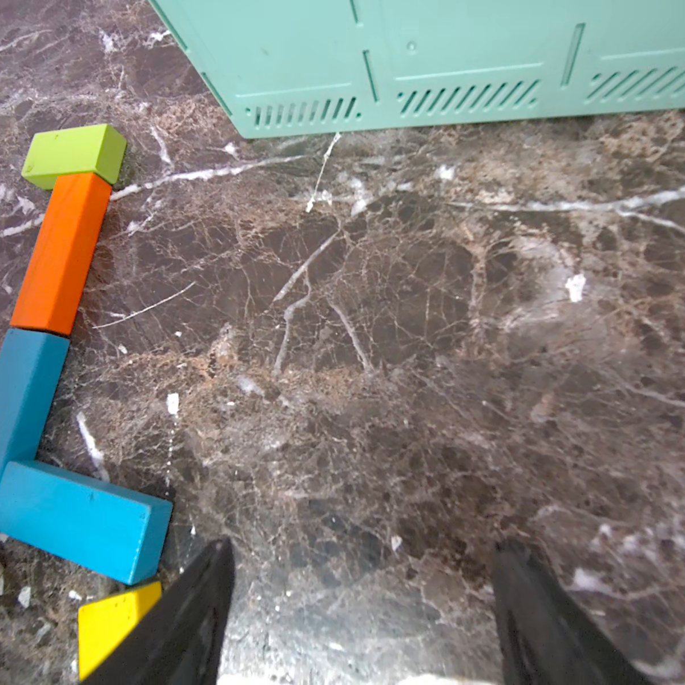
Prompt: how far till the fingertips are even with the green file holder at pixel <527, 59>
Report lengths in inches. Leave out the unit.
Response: 4.7

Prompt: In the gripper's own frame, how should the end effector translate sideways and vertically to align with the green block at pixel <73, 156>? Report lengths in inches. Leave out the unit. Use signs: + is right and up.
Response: [-6.8, 3.1]

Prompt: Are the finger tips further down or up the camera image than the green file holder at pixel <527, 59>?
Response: Down.

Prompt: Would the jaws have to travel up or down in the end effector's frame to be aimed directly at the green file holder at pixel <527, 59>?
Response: up

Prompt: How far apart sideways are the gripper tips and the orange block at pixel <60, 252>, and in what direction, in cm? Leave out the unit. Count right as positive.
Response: -16.9

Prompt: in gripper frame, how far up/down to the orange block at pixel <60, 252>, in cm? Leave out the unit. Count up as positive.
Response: 3.5

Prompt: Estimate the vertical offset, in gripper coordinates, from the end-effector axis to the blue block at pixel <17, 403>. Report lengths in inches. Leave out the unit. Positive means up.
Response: -1.0

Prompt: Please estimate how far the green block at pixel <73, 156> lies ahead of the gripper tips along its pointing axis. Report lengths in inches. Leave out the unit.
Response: 7.4

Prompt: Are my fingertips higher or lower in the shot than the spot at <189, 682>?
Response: Higher.

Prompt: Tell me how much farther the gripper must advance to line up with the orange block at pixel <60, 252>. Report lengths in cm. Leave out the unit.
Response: 14.8

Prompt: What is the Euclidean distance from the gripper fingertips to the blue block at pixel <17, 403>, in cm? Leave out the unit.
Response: 20.2

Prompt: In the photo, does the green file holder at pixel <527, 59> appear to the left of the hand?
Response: No.

